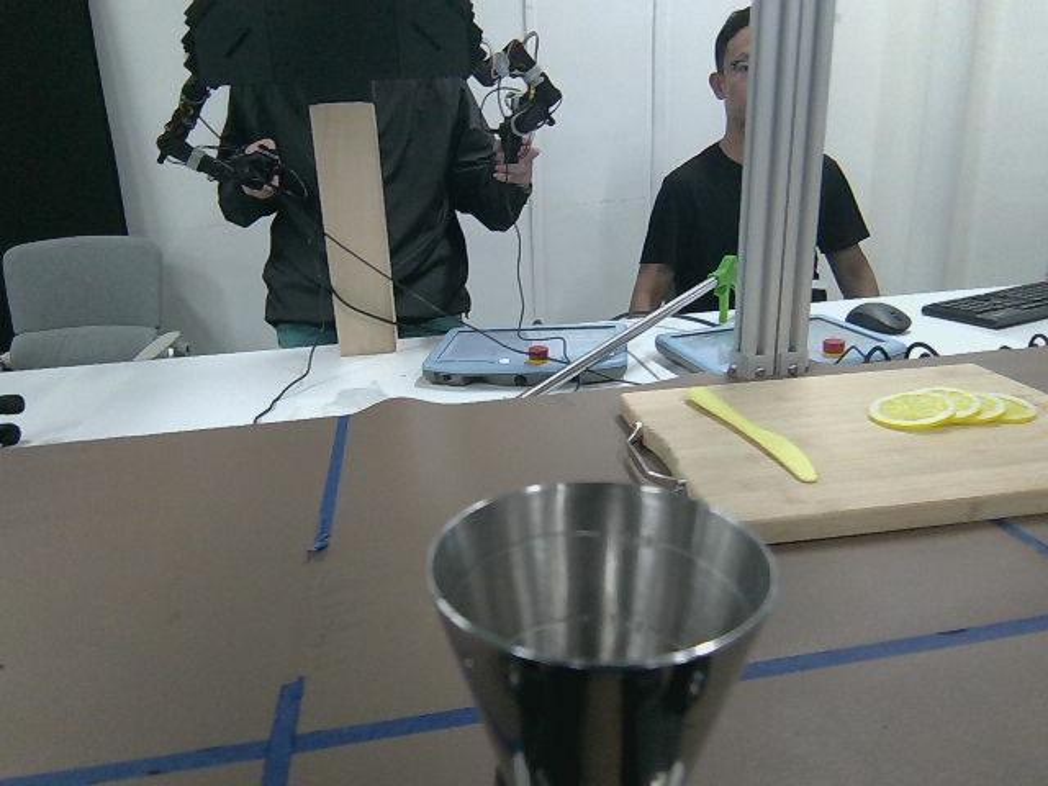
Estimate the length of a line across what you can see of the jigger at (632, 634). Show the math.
True size ≈ 4.9 cm
Edge pixels: (447, 634), (752, 634)
Apparent size = 752 - 447 = 305 px
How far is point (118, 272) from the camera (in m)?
2.096
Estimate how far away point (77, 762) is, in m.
0.308
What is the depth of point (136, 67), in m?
2.180
